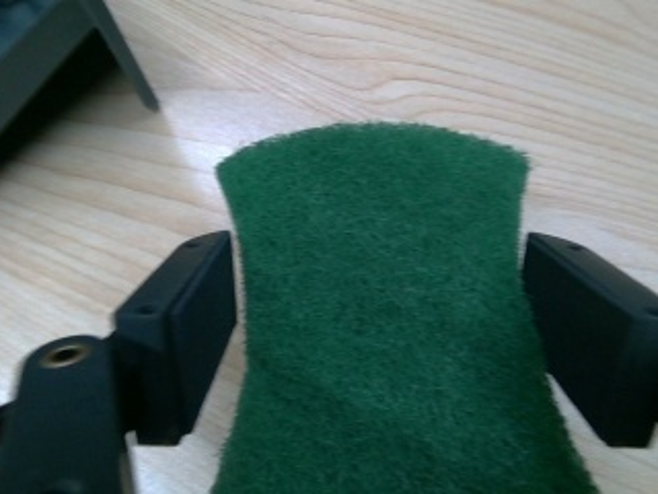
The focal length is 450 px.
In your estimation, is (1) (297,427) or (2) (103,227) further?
(2) (103,227)

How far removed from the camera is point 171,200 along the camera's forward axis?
0.13m

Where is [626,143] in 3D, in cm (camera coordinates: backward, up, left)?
(-13.7, 3.3, -9.3)

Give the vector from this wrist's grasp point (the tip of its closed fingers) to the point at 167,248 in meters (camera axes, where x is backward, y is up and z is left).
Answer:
(-0.016, 0.006, 0.058)

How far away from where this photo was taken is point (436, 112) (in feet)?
0.47

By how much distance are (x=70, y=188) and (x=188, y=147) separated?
0.04m

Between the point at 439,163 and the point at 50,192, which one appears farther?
the point at 50,192

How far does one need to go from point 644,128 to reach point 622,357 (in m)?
0.11

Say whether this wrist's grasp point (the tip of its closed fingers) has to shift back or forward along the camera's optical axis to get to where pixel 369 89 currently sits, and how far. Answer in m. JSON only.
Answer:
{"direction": "forward", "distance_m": 0.035}

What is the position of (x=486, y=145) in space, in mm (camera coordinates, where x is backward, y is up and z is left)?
(-103, 24, -37)

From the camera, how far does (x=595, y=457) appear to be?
0.324 ft

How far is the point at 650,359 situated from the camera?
0.07 m

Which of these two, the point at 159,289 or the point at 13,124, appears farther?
the point at 13,124

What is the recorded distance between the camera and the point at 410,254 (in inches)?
3.55

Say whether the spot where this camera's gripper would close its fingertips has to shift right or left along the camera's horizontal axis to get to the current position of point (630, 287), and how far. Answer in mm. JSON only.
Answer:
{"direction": "right", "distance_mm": 38}

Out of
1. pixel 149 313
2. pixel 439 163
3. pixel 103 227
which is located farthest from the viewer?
pixel 103 227

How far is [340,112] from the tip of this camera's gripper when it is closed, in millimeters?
59

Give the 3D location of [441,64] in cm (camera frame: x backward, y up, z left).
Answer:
(-15.0, 6.2, -3.8)

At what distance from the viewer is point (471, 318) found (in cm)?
8.5

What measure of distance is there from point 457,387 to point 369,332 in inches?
0.74

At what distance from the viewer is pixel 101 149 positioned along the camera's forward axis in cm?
14.0

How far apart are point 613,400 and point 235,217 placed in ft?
0.26

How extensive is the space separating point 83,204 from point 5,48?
0.04 meters

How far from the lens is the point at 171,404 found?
68mm

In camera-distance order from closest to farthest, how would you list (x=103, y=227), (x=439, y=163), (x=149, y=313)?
(x=149, y=313)
(x=439, y=163)
(x=103, y=227)

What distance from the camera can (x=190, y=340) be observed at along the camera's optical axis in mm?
72

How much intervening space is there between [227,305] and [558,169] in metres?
0.11
